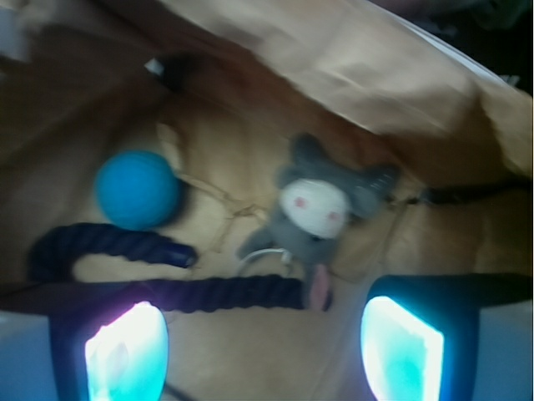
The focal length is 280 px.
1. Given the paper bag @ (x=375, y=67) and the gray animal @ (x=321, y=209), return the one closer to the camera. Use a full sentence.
Between the paper bag @ (x=375, y=67) and the gray animal @ (x=321, y=209), the one closer to the camera is the paper bag.
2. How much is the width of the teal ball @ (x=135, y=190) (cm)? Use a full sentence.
The teal ball @ (x=135, y=190) has a width of 4.0 centimeters.
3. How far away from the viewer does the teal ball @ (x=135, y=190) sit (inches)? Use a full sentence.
The teal ball @ (x=135, y=190) lies at roughly 5.2 inches from the camera.
